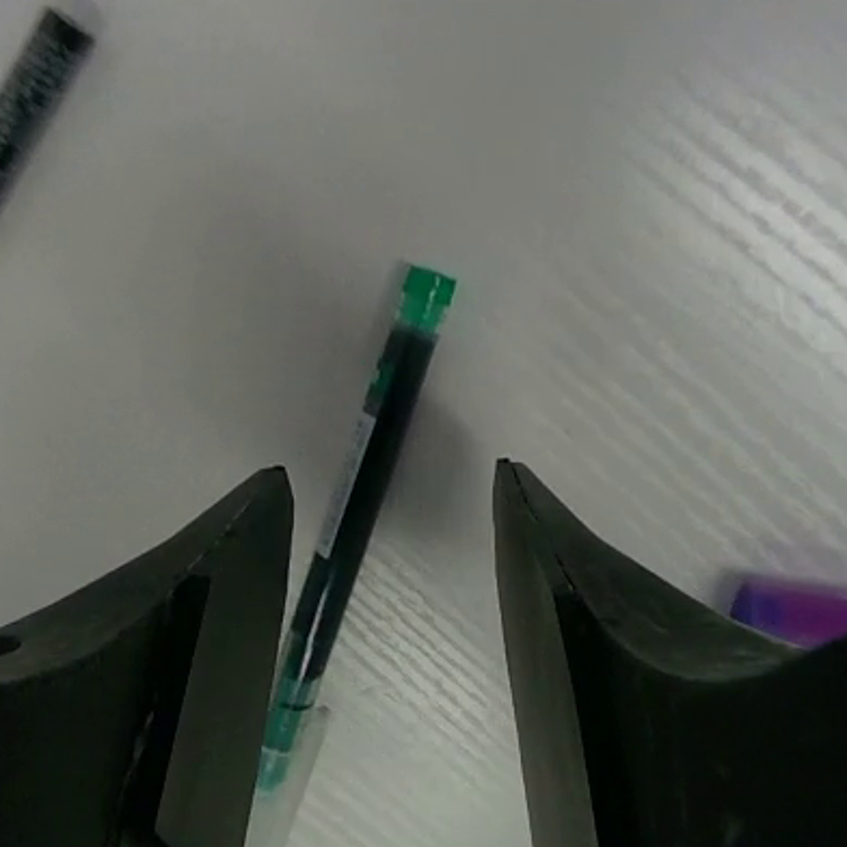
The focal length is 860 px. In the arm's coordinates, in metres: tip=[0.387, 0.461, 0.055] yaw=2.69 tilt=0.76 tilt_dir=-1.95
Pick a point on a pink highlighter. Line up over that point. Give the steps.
Pink highlighter: at (798, 612)
Going straight down, the gripper lands at: (400, 460)
Gap right in the image ~ 0.076 m
Gap up in the image ~ -0.029 m
Image right, in the arm's axes = (cos(yaw), sin(yaw)) = (cos(2.69), sin(2.69)) = (-0.900, 0.436)
Image up, in the arm's axes = (-sin(yaw), cos(yaw)) = (-0.436, -0.900)
Move = gap right * image right + gap up * image up = 0.076 * (-0.900, 0.436) + (-0.029) * (-0.436, -0.900) = (-0.056, 0.059) m
Goal = tip + move = (0.387, 0.461) + (-0.056, 0.059) = (0.331, 0.520) m
Distance to move = sqrt((-0.056)**2 + 0.059**2) = 0.081 m
Already lined up (within 0.02 m)? 0.081 >= 0.02, so no
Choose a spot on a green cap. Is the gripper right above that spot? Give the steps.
Green cap: at (428, 290)
Going straight down, the gripper lands at: (400, 460)
Gap right in the image ~ 0.006 m
Gap up in the image ~ 0.033 m
Image right, in the arm's axes = (cos(yaw), sin(yaw)) = (cos(2.69), sin(2.69)) = (-0.900, 0.436)
Image up, in the arm's axes = (-sin(yaw), cos(yaw)) = (-0.436, -0.900)
Move = gap right * image right + gap up * image up = 0.006 * (-0.900, 0.436) + 0.033 * (-0.436, -0.900) = (-0.020, -0.027) m
Goal = tip + move = (0.387, 0.461) + (-0.020, -0.027) = (0.367, 0.434) m
Distance to move = sqrt((-0.020)**2 + (-0.027)**2) = 0.034 m
Lined up (within 0.02 m)? 0.034 >= 0.02, so no
